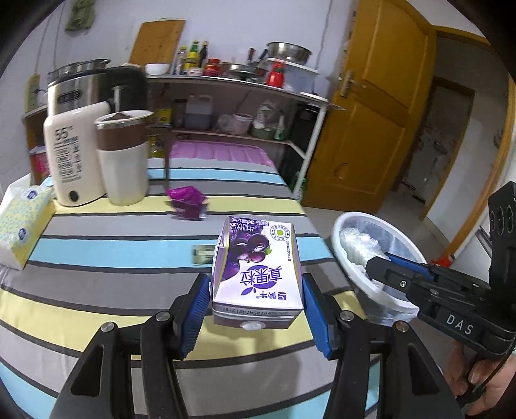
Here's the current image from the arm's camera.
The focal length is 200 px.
> Does the purple milk carton measure less than 30mm from side to side? Reply YES or NO.
NO
> Next, the distance between the purple milk carton at x=256, y=267 and the striped table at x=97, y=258.
It comes to 203mm.
> depth from camera for the striped table
Somewhere near 180mm.
> What's the range from the camera to the purple milk carton?
Roughly 114mm.
